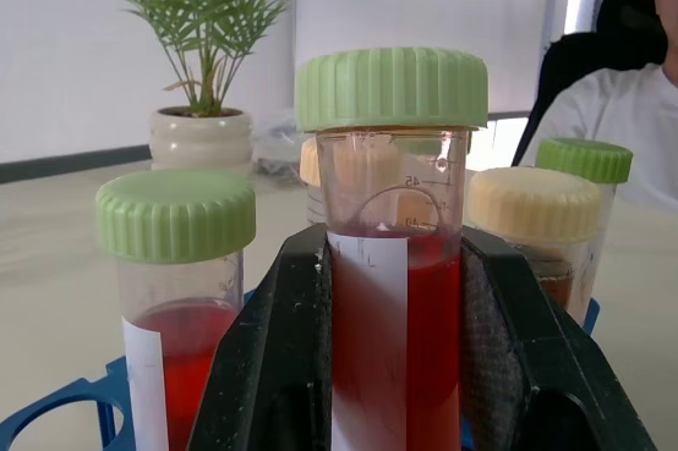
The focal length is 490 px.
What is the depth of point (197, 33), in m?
0.441
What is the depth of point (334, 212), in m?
0.083
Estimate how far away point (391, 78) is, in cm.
7.0
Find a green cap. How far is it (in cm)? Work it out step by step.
Position in the image: (171, 216)
Endpoints: (97, 216), (255, 216)
Size in the image = 255 − 97 = 158 px
Actual size ≈ 3.4 cm
Distance from the camera = focal length × actual size ÷ size in the image = 490 × 3.4 ÷ 158 = 10.5 cm
